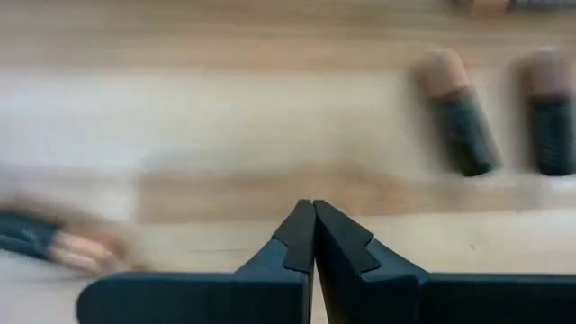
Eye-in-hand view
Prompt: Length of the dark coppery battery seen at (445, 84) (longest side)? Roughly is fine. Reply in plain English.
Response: 57 mm end to end.

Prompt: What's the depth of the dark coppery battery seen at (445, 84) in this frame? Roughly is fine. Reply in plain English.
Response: That's 123 mm.

